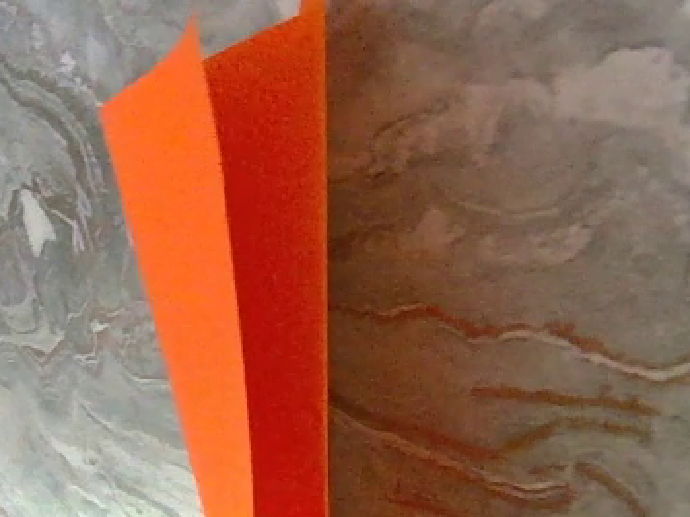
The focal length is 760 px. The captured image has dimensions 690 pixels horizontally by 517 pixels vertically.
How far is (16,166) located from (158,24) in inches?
3.65

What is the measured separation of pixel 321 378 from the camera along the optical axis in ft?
0.363

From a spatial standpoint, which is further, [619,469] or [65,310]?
[65,310]

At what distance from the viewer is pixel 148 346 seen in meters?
0.164

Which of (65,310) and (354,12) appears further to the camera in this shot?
(65,310)

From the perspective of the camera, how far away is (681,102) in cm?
6.9

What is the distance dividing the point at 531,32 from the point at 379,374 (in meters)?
0.051

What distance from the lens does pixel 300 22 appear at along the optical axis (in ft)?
0.320

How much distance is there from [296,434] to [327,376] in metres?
0.010

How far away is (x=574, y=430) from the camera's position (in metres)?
0.086

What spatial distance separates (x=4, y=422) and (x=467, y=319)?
9.89 inches

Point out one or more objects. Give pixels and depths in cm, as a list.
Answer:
- grey marbled worktop [597, 203]: 7.7 cm

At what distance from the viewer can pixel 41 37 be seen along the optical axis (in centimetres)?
16.3

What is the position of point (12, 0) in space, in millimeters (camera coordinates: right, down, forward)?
(-77, -60, 170)

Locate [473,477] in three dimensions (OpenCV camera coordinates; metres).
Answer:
(0.016, 0.028, 0.100)

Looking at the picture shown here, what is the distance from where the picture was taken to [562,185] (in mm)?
79

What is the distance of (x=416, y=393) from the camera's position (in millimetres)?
103

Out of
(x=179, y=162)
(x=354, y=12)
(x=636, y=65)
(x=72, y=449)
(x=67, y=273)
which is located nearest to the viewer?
(x=636, y=65)
